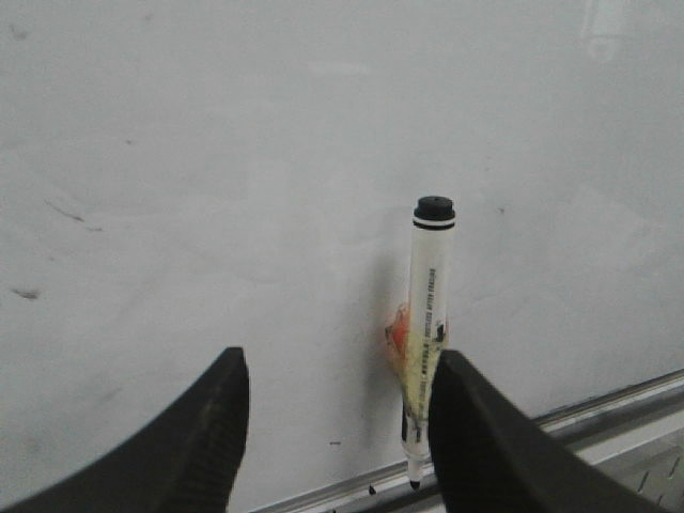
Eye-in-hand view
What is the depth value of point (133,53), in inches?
5.6
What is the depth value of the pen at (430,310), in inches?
7.7
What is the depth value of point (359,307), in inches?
7.6
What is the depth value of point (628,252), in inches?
9.9
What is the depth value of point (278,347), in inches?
7.2
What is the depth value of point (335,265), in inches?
7.2
